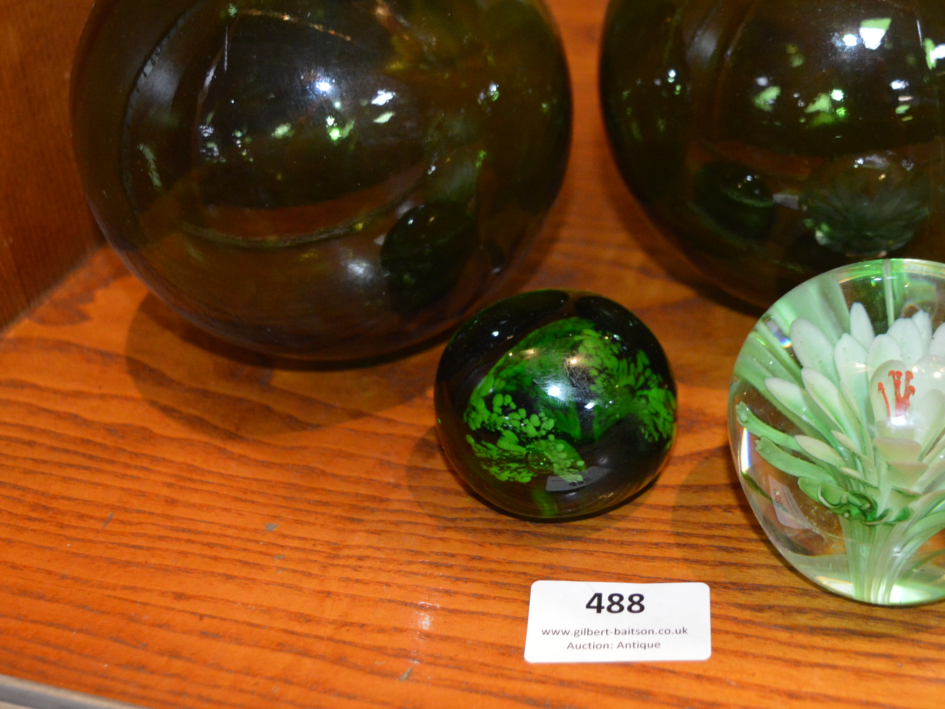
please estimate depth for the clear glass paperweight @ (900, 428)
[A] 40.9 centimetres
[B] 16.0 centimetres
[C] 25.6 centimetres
A
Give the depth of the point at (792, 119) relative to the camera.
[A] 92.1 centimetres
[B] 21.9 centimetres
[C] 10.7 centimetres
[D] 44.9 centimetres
D
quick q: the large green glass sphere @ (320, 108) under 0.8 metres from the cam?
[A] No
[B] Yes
B
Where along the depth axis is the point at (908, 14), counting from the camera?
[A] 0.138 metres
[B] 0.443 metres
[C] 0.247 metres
B
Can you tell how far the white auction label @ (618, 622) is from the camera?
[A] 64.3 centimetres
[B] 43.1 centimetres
B
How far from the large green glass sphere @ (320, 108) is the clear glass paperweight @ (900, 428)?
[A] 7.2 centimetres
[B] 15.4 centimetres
B
